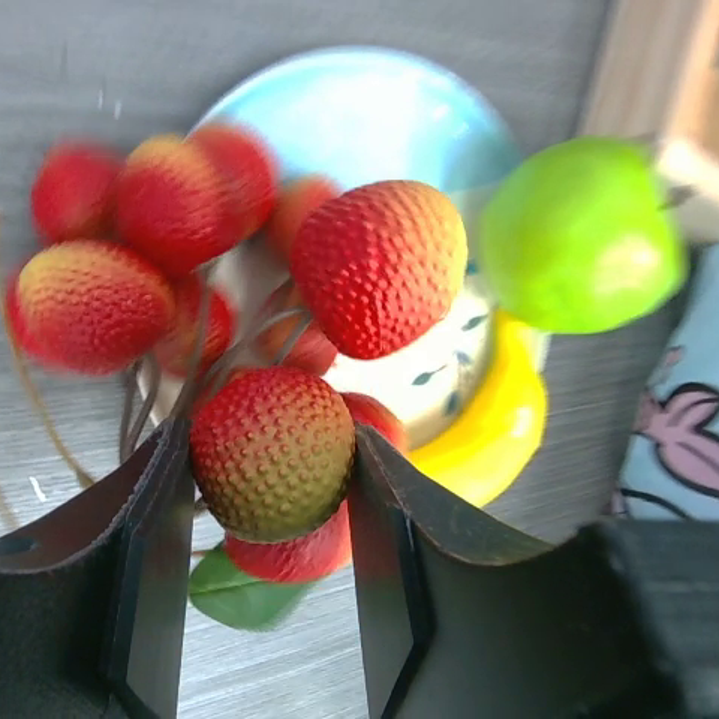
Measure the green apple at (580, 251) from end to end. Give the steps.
True size ≈ 7.7 cm
Opposite edges: (542, 149), (609, 329)
Apparent size = √((609 − 542)² + (329 − 149)²) = 192 px
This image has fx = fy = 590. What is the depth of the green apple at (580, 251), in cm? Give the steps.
Distance = focal length × true size / apparent size = 590 × 7.7 / 192 = 23.7 cm
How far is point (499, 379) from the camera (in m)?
0.274
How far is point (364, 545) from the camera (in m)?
0.111
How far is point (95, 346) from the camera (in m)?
0.166
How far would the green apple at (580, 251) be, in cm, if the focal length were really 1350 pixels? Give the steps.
Distance = focal length × true size / apparent size = 1350 × 7.7 / 192 = 54.1 cm
